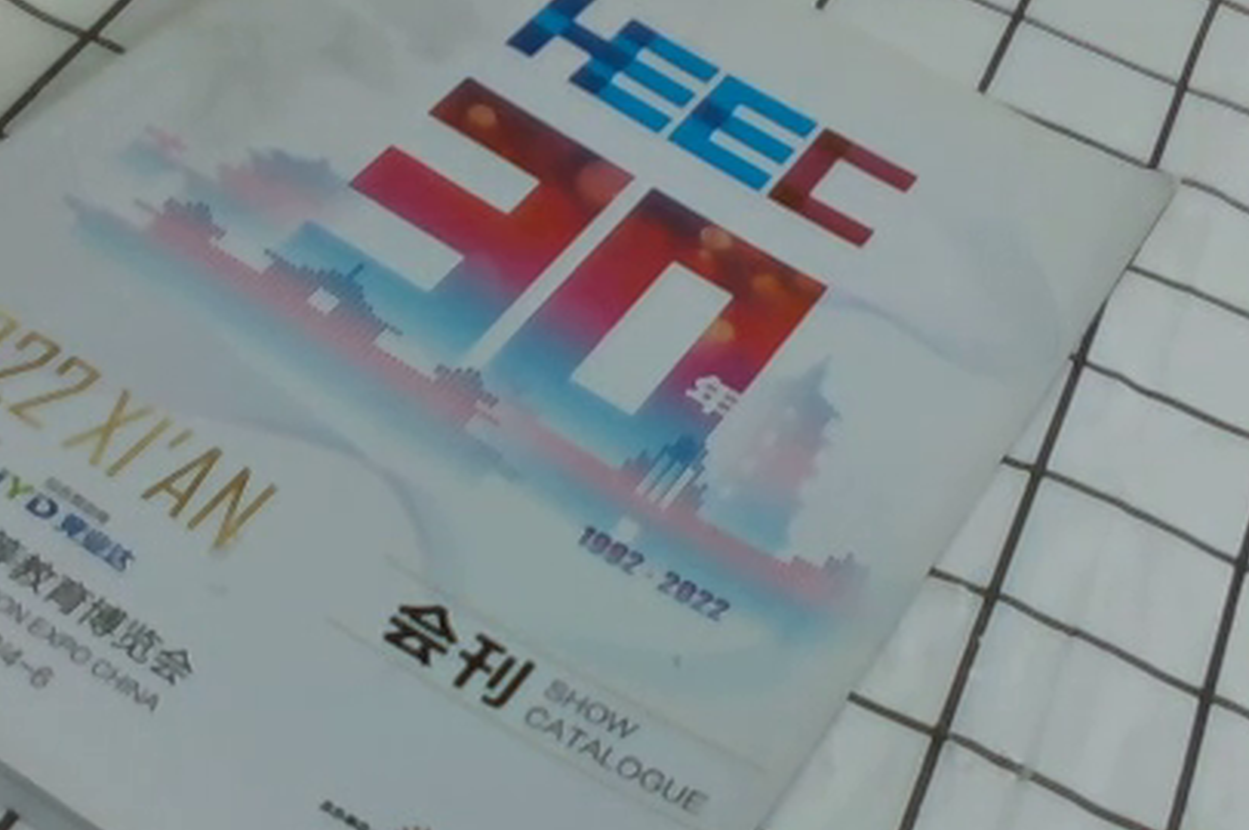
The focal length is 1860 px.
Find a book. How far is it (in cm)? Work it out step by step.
Position in the image: (376, 462)
Edges: (29, 124), (856, 675)
Apparent size = √((856 − 29)² + (675 − 124)²) = 994 px
Physical size ≈ 21.6 cm
Depth = focal length × physical size ÷ apparent size = 1860 × 21.6 ÷ 994 = 40.4 cm
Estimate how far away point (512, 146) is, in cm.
44.2
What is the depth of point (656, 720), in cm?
35.4
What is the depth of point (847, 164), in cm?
46.4
